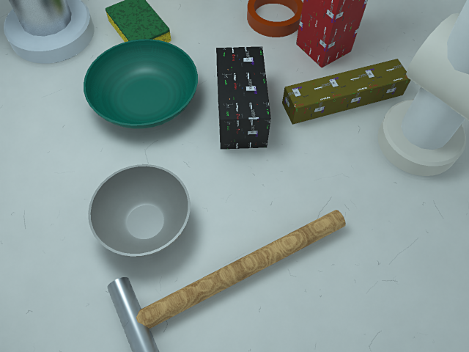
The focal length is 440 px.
**Question:** Along the viewing direction, how far away is the bowl at pixel x=141, y=83? Tell me briefly.
**Answer:** I'd estimate 704 mm.

**Question:** quick q: the sponge at pixel x=137, y=21 under 1300 mm from the cam? Yes or no?
**Answer:** yes

**Question:** From where this photo was taken, how far away is the box at pixel x=344, y=91? Tell me briefly.
**Answer:** Roughly 655 mm from the viewpoint.

